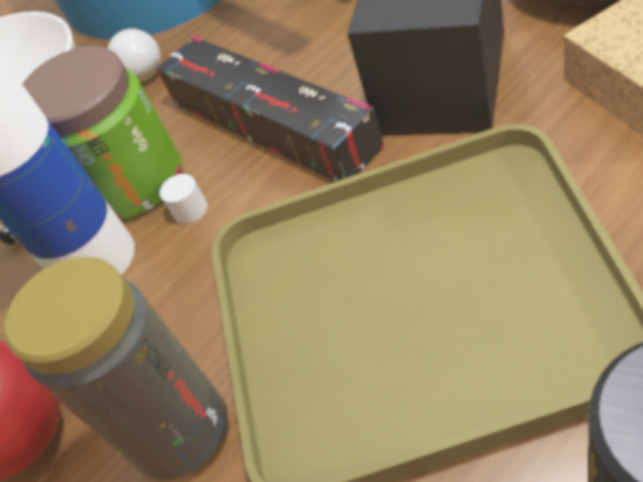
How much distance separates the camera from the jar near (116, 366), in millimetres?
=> 353 millimeters
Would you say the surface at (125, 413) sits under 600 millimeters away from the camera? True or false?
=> true
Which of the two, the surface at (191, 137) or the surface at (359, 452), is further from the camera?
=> the surface at (191, 137)
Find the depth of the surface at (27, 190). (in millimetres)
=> 473 millimeters
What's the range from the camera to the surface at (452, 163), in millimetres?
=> 528 millimeters
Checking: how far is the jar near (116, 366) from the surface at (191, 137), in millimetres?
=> 303 millimeters
